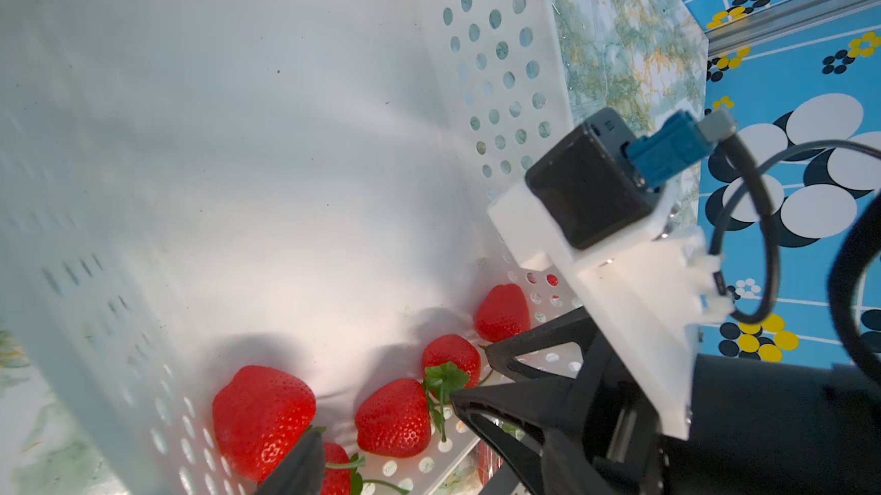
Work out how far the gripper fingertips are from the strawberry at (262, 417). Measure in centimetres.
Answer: 9.1 centimetres
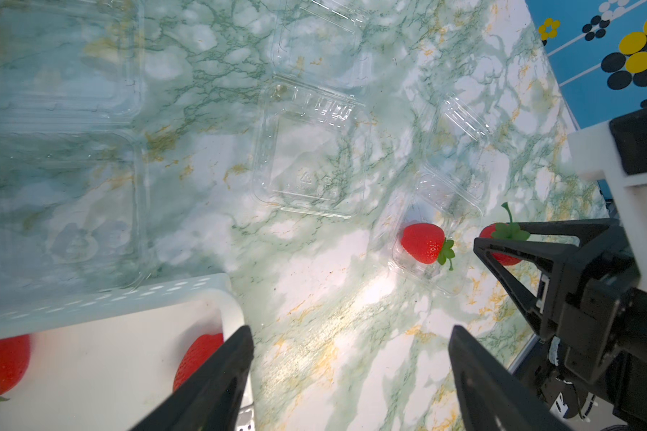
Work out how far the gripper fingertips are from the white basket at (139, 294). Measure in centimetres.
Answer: 18.4 centimetres
